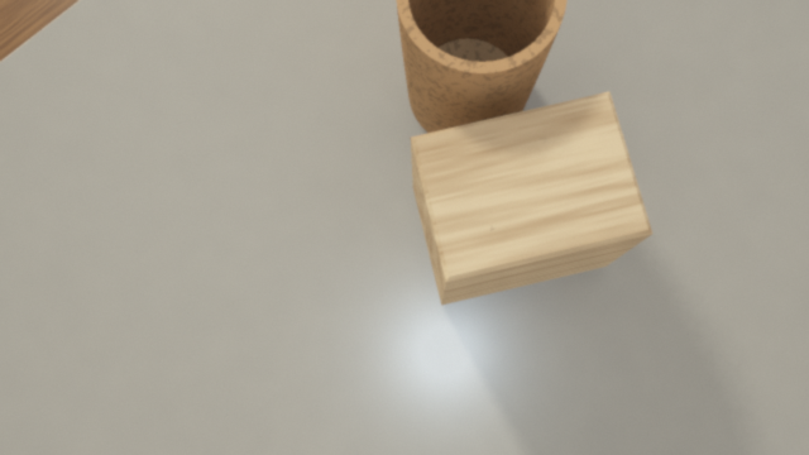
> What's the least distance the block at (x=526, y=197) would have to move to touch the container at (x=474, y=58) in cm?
0.8 centimeters
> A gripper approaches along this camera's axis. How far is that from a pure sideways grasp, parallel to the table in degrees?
78 deg
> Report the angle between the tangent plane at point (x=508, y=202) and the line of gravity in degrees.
90 deg
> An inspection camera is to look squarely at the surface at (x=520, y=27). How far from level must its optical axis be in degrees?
2 deg
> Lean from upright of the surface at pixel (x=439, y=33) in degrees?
2 deg
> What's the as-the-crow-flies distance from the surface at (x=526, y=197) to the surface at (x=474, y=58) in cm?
9.1 centimeters
